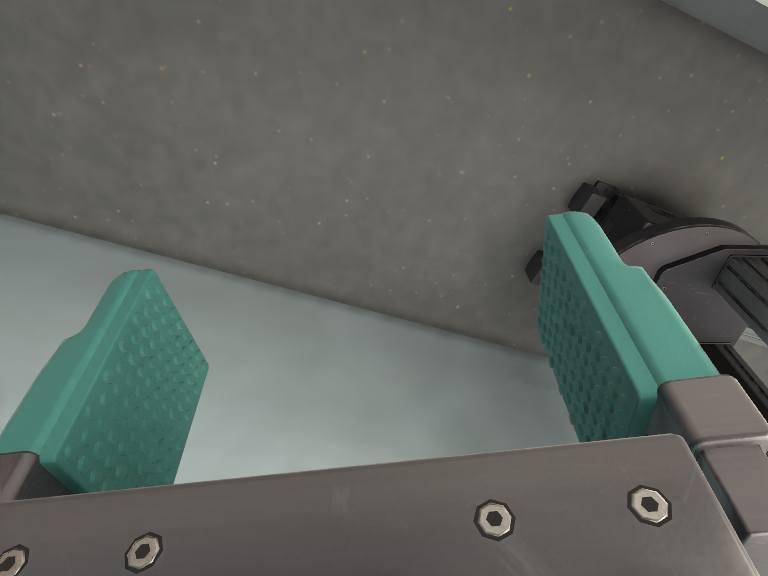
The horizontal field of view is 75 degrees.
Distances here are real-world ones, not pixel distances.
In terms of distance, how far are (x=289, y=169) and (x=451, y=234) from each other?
1.381ft

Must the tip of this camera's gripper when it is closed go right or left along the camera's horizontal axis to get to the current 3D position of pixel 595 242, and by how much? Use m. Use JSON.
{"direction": "right", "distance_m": 0.051}

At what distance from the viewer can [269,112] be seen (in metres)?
1.034

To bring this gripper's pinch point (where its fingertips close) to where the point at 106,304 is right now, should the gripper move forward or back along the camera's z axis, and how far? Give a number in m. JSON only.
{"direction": "back", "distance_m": 0.019}

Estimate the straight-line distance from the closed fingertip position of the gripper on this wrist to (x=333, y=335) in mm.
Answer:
1126

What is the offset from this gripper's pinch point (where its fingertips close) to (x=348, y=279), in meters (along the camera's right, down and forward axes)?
(-0.087, -0.025, 1.177)

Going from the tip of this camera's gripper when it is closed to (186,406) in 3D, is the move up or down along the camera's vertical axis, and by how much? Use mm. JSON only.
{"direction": "down", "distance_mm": 28}

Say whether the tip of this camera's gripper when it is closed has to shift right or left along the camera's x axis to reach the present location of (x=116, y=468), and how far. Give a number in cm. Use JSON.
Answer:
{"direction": "left", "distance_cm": 4.6}

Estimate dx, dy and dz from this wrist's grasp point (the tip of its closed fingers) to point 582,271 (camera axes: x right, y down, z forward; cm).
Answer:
(4.6, -0.6, -3.2)

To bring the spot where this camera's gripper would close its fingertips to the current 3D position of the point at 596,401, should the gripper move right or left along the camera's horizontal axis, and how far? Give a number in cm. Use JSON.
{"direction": "right", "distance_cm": 4.8}

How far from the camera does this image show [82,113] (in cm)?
101.8

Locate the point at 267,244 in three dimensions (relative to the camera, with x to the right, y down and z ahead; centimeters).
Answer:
(-28.9, -10.8, 123.1)

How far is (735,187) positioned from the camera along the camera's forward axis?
1192 mm

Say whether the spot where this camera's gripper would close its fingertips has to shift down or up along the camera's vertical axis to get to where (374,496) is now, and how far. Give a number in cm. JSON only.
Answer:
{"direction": "down", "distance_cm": 2.3}

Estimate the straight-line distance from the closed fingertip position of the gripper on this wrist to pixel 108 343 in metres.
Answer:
0.058

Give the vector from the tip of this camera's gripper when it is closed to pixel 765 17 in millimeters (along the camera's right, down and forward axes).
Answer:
(443, -312, 437)

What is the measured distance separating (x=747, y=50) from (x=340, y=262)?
3.212ft

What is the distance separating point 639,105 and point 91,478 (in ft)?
3.989

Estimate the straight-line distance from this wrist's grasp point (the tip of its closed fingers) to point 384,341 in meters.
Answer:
1.175

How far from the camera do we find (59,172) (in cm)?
109.3
